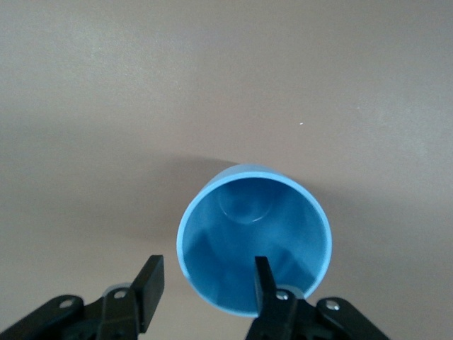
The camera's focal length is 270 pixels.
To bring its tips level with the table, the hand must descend 8.5 cm.
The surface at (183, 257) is 10.6 cm above the table.
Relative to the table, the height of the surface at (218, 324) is 0.0 cm.
